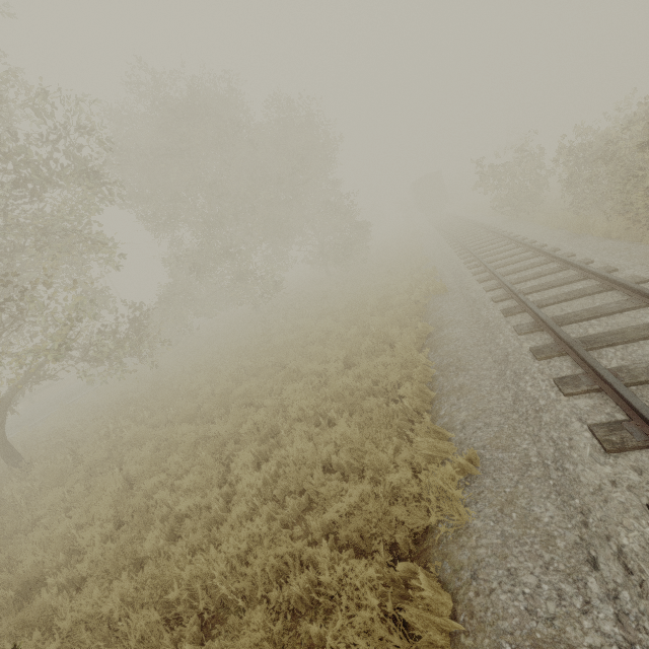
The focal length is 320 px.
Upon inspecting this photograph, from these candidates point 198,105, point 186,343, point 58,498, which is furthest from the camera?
point 186,343

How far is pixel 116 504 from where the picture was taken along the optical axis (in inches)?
263

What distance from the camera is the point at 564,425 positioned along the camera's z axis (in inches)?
151

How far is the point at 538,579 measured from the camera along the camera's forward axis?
2.66 m

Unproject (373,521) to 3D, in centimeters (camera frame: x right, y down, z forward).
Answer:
(60, 240, 394)

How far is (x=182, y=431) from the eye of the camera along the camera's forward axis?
8.19 m

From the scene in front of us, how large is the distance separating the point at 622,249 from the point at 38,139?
15072 mm

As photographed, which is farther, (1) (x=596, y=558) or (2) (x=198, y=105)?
(2) (x=198, y=105)

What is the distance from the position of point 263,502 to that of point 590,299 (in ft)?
23.6

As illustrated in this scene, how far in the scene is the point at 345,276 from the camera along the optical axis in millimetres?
23203

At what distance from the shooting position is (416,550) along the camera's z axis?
150 inches

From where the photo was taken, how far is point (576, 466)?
10.9ft

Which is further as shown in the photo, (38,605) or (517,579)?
(38,605)

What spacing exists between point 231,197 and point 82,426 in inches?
548

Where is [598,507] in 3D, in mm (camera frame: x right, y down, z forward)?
(2445, 1632, 2893)

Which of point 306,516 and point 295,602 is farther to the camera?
point 306,516

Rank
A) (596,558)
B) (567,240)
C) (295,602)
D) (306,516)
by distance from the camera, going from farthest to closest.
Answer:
1. (567,240)
2. (306,516)
3. (295,602)
4. (596,558)

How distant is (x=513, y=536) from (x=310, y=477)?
2.97 m

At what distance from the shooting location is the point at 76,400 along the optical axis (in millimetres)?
19031

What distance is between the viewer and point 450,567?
124 inches

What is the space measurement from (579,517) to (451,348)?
13.9 ft

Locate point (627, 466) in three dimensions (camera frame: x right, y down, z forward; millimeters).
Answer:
(2882, 1357, 3090)

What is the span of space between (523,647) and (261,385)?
847cm
